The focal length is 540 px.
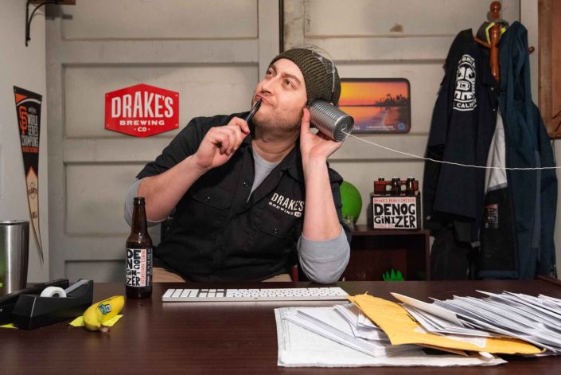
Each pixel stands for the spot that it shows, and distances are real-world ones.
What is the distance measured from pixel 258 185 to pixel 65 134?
1.53 meters

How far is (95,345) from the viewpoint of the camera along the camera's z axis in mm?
833

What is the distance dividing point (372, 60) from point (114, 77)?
53.9 inches

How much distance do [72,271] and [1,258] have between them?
1.73m

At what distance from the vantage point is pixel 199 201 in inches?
68.0

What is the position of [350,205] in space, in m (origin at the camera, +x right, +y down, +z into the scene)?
(0.34, 0.09, 2.61)

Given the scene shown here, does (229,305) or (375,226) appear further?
(375,226)

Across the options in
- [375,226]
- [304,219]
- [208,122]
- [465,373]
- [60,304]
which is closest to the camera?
[465,373]

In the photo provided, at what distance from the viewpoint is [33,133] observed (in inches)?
99.2

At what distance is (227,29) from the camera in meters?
2.83

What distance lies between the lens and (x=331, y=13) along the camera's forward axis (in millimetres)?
2861

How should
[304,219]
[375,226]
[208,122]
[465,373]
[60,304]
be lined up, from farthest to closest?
[375,226] > [208,122] > [304,219] > [60,304] > [465,373]

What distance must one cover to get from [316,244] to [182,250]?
492mm

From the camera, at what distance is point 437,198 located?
263 centimetres

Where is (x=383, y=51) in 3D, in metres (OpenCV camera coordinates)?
(0.55, -0.72, 2.84)

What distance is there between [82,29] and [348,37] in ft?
4.59

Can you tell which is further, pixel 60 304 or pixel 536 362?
pixel 60 304

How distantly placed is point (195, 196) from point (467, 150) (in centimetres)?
149

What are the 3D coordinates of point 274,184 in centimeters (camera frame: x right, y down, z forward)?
(-2, -1, 174)

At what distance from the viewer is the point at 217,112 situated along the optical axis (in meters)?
2.85

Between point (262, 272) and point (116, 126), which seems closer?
point (262, 272)

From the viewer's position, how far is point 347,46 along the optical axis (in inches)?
112

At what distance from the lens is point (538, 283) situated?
135 cm
